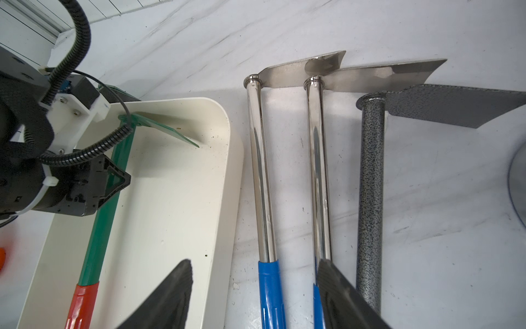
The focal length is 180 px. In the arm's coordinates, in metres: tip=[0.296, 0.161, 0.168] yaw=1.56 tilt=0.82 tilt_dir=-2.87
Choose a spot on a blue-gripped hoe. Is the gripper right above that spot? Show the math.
Blue-gripped hoe: pixel (269, 291)
Going straight down, the gripper lands at: (291, 245)
Gap right in the image ≈ -0.025 m
Gap up in the image ≈ -0.044 m
Image right, in the arm's axes = (cos(yaw), sin(yaw)) = (cos(1.56), sin(1.56)) = (0.011, 1.000)
Image up, in the arm's axes = (-sin(yaw), cos(yaw)) = (-1.000, 0.011)
Move = gap right × image right + gap up × image up = -0.025 × (0.011, 1.000) + (-0.044) × (-1.000, 0.011) = (0.044, -0.025) m
Target = tip + move = (0.296, 0.161) + (0.044, -0.025) = (0.340, 0.136) m
Distance to move = √(0.044² + (-0.025)²) = 0.051 m
Lined up (within 0.02 m)? 0.051 ≥ 0.02, so no
